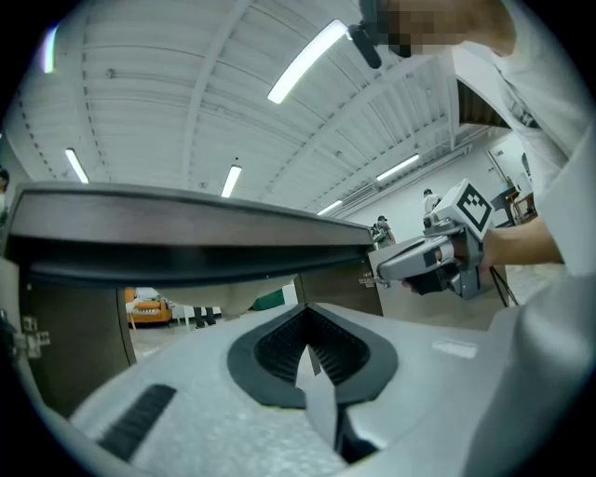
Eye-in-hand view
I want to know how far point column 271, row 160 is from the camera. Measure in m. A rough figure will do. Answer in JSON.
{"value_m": 2.69}
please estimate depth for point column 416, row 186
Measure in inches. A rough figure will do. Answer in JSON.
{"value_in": 143}
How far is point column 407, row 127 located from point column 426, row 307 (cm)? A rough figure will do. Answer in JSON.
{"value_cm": 370}
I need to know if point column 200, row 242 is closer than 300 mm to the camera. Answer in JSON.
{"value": true}
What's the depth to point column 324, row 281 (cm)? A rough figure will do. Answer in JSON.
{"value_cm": 60}
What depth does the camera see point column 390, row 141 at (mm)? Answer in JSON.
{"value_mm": 2562}
